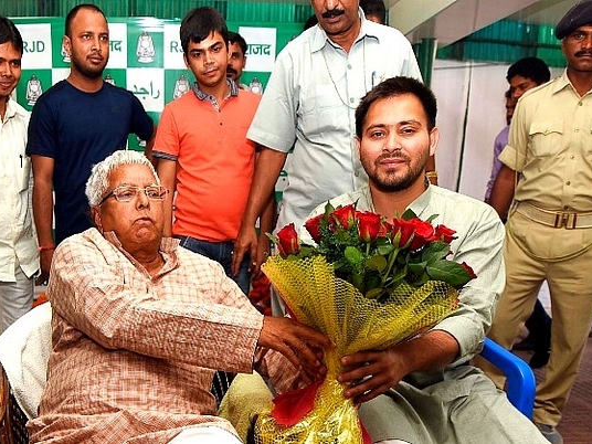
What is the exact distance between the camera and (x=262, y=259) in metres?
2.78

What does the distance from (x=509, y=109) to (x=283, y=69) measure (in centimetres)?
233

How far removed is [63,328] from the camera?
1.66m

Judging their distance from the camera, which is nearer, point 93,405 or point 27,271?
point 93,405

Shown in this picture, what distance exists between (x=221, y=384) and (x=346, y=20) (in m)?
1.41

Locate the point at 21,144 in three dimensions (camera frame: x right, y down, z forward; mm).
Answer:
(-1250, -355, 2977)

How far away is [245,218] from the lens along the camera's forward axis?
2668 mm

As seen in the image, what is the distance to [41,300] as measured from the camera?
2.04m

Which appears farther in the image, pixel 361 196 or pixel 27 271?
pixel 27 271

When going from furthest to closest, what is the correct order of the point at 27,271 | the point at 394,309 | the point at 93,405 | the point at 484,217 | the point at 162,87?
1. the point at 162,87
2. the point at 27,271
3. the point at 484,217
4. the point at 93,405
5. the point at 394,309

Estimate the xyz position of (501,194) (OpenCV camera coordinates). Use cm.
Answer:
(101, -13, 320)

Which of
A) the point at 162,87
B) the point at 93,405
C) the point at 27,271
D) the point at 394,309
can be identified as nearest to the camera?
the point at 394,309

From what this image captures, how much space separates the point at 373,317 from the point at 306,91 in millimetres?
1546

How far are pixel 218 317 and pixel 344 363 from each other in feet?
1.08

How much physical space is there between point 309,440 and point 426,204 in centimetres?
83

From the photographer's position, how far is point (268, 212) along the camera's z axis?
294cm

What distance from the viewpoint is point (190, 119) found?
2.84m

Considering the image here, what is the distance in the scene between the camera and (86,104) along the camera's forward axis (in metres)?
2.85

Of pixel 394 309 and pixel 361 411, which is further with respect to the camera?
pixel 361 411

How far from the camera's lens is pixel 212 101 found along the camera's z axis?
114 inches

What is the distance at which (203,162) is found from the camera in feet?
9.31

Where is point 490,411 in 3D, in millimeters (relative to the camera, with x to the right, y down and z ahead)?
(481, 467, 1611)

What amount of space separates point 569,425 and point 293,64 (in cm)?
236
